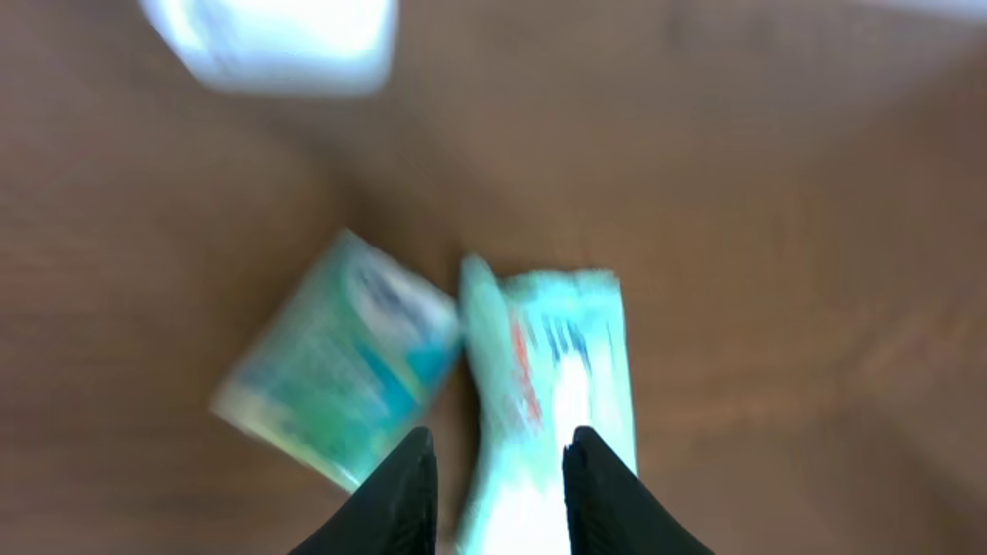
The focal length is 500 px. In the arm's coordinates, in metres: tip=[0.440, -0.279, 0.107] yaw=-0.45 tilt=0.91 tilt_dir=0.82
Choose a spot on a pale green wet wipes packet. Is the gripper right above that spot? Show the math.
Pale green wet wipes packet: pixel (330, 387)
Spot straight below the gripper: (393, 470)
Error right in the picture ≈ -0.028 m
Error up in the picture ≈ 0.024 m
Picture right, in the arm's axes = (cos(yaw), sin(yaw)) = (cos(-0.45), sin(-0.45)) = (0.900, -0.435)
Picture up, in the arm's axes = (-sin(yaw), cos(yaw)) = (0.435, 0.900)
Move = error right × picture right + error up × picture up = -0.028 × (0.900, -0.435) + 0.024 × (0.435, 0.900) = (-0.015, 0.034) m
New position = tip + move = (0.440, -0.279) + (-0.015, 0.034) = (0.425, -0.245) m
Length of the move = √((-0.015)² + 0.034²) = 0.037 m
Lined up (within 0.02 m)? 0.037 ≥ 0.02, so no
